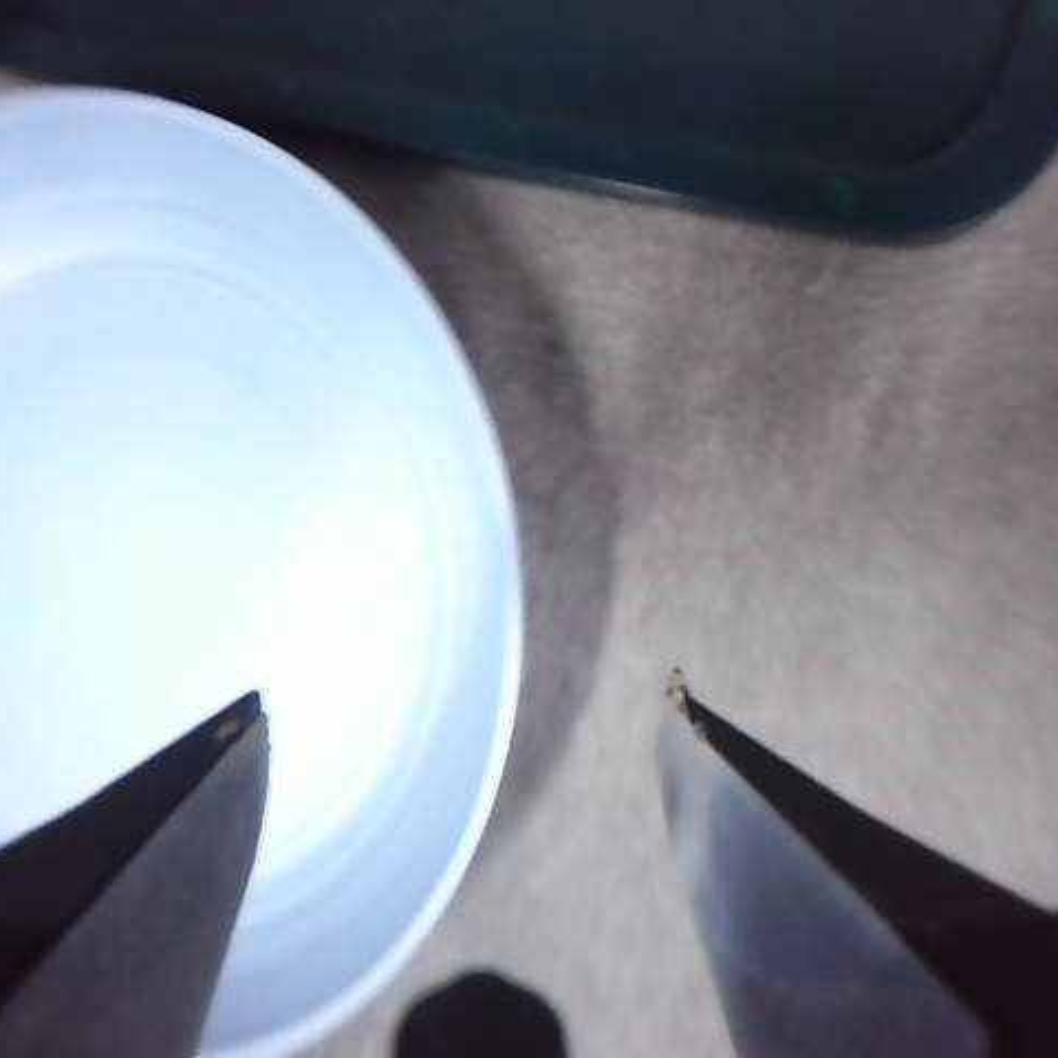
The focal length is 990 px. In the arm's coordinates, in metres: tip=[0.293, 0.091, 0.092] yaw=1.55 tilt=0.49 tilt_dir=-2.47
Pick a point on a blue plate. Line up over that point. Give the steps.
Blue plate: pixel (73, 530)
Going straight down, the gripper lands at: (587, 679)
Offset right in the picture ≈ -0.118 m
Offset up in the picture ≈ 0.027 m
Picture right, in the arm's axes = (cos(yaw), sin(yaw)) = (cos(1.55), sin(1.55)) = (0.021, 1.000)
Picture up, in the arm's axes = (-sin(yaw), cos(yaw)) = (-1.000, 0.021)
Move = offset right · picture right + offset up · picture up = -0.118 · (0.021, 1.000) + 0.027 · (-1.000, 0.021) = (-0.029, -0.117) m
New position = tip + move = (0.293, 0.091) + (-0.029, -0.117) = (0.264, -0.026) m
Length of the move = √((-0.029)² + (-0.117)²) = 0.121 m
Lined up to begin with (within 0.02 m)? 0.121 ≥ 0.02, so no
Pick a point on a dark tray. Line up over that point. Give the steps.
Dark tray: pixel (624, 87)
Going straight down, the gripper lands at: (587, 679)
Offset right in the picture ≈ 0.007 m
Offset up in the picture ≈ 0.109 m
Picture right, in the arm's axes = (cos(yaw), sin(yaw)) = (cos(1.55), sin(1.55)) = (0.021, 1.000)
Picture up, in the arm's axes = (-sin(yaw), cos(yaw)) = (-1.000, 0.021)
Move = offset right · picture right + offset up · picture up = 0.007 · (0.021, 1.000) + 0.109 · (-1.000, 0.021) = (-0.109, 0.009) m
New position = tip + move = (0.293, 0.091) + (-0.109, 0.009) = (0.184, 0.100) m
Length of the move = √((-0.109)² + 0.009²) = 0.109 m
Lined up to begin with (within 0.02 m)? 0.109 ≥ 0.02, so no
